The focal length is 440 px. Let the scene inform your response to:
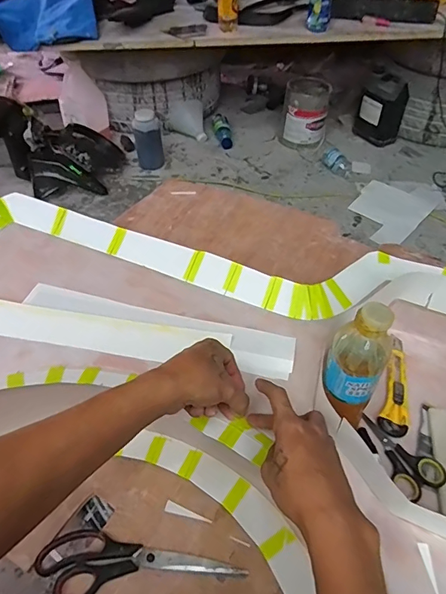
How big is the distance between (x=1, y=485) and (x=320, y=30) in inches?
55.20

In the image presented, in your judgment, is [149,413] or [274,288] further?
[274,288]

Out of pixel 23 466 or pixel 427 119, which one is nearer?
pixel 23 466

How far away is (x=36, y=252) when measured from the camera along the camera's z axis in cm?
69.0

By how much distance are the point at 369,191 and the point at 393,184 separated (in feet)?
0.34

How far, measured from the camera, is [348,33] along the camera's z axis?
126.8cm

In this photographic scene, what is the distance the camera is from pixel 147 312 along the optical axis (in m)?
0.60

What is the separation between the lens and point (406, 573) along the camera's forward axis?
1.292 ft

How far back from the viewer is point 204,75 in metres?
1.73

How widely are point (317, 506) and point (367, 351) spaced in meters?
0.17

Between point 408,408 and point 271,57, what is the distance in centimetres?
214.5

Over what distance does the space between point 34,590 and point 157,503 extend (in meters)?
0.33

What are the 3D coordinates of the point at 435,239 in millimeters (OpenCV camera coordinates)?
(638, -173, 1318)

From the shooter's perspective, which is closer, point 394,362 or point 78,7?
point 394,362

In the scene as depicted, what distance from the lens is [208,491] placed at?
57.1 cm

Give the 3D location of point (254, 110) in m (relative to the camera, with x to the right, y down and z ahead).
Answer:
(0.143, -0.833, 1.957)

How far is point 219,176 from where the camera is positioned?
5.107ft

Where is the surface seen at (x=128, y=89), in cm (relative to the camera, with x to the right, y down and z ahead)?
(-34.7, -76.3, 161.9)

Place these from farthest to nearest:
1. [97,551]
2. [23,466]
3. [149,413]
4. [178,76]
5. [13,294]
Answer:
1. [178,76]
2. [13,294]
3. [97,551]
4. [149,413]
5. [23,466]

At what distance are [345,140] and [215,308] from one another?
136.2 cm

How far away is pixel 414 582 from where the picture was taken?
388mm

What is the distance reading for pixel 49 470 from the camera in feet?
0.99

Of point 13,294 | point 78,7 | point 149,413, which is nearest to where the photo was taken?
point 149,413
